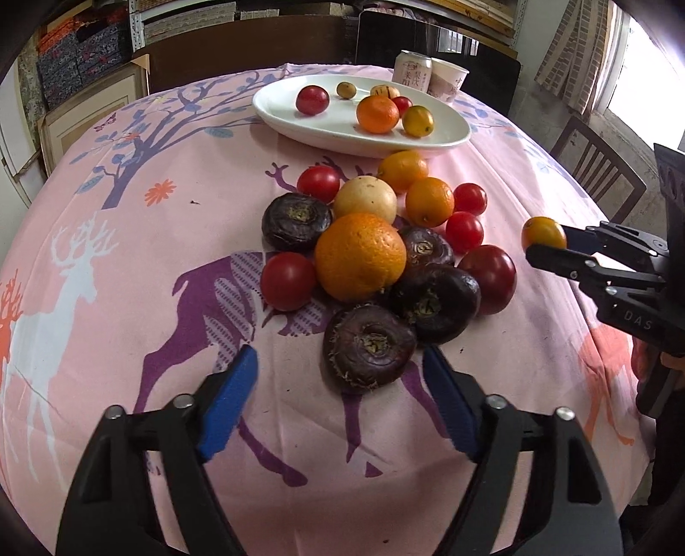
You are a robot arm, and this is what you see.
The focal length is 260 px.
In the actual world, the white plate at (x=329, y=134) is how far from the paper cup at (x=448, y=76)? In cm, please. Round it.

It's about 33 cm.

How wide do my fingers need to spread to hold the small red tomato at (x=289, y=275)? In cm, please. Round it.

About 3 cm, judging by the image.

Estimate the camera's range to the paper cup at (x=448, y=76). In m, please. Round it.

Around 0.32 m.

